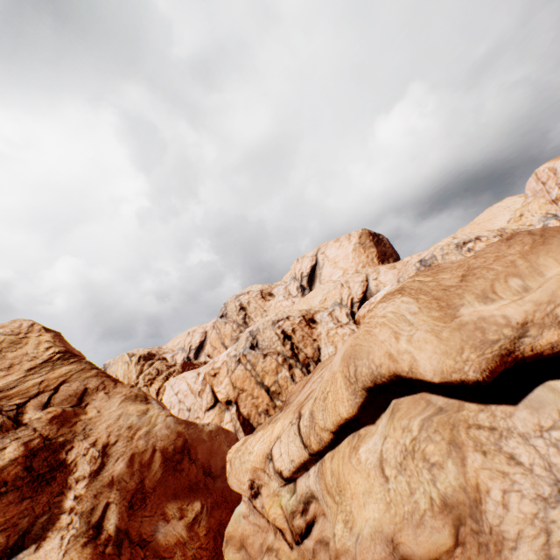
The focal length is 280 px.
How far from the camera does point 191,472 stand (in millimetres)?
20031

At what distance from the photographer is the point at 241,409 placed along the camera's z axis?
139 feet

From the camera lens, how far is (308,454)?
11.2 metres

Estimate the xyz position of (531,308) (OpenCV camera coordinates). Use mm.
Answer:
(5977, 676, 6652)

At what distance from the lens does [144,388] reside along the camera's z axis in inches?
2542

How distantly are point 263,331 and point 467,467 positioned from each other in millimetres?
39539

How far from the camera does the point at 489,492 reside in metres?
6.41

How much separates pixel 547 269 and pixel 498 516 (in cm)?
576

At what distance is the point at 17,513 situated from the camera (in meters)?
15.5

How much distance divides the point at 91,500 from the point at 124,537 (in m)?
2.92

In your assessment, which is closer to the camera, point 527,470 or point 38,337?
point 527,470

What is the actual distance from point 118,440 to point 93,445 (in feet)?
4.96

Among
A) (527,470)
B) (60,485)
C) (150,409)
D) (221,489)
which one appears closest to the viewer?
(527,470)

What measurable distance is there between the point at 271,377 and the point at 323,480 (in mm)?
32004

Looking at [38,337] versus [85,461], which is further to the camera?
[38,337]

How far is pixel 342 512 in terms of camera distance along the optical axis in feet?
30.1

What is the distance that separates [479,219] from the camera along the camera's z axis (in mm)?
51500

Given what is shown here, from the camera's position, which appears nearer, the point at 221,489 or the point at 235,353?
the point at 221,489

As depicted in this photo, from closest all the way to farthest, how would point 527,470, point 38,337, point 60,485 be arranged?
point 527,470 < point 60,485 < point 38,337

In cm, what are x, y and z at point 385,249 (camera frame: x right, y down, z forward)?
(2918, -836, 7750)

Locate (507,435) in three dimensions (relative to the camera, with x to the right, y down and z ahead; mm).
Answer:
(5670, 3878, 6992)

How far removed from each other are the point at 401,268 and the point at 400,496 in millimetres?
43823

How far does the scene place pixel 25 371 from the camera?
23.1m
